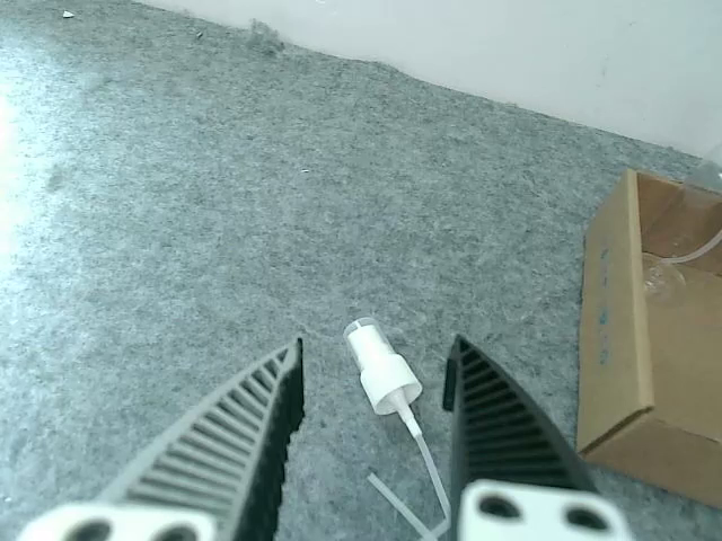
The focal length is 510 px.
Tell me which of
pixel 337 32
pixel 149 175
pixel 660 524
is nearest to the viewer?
pixel 660 524

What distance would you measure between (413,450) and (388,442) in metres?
0.012

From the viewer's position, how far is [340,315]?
280 mm

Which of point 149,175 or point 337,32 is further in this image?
point 337,32

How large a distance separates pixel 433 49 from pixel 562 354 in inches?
11.05

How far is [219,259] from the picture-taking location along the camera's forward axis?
0.294 metres

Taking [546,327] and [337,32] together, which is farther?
[337,32]

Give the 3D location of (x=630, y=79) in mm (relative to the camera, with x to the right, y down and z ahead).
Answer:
(228, -154, 423)

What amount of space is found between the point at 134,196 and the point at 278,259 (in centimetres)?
9.6

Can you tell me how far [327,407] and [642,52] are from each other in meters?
0.370

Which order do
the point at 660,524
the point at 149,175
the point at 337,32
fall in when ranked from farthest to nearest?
the point at 337,32 > the point at 149,175 > the point at 660,524

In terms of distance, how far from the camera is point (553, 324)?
0.994 ft

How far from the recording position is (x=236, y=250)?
299 millimetres

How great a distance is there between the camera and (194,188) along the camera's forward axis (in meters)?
0.321

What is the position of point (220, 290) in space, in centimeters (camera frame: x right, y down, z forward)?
(-7.2, 1.3, 28.2)

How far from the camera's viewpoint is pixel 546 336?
0.298 m

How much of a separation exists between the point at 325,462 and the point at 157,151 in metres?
0.221

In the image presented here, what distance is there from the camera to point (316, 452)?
241 millimetres

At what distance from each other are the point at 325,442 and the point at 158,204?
17.2 centimetres

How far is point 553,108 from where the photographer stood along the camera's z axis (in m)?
0.453

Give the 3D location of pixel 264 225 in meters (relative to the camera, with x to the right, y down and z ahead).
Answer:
(-0.053, -0.025, 0.313)

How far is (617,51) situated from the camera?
409 millimetres
